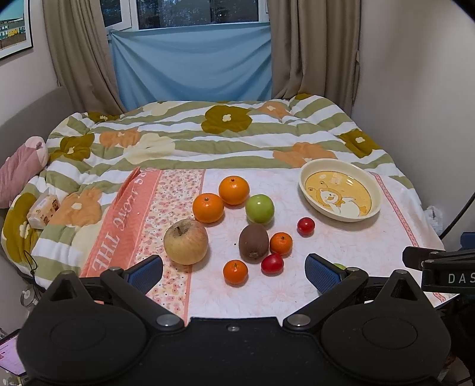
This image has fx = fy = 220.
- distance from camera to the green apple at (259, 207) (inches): 14.9
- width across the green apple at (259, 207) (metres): 0.050
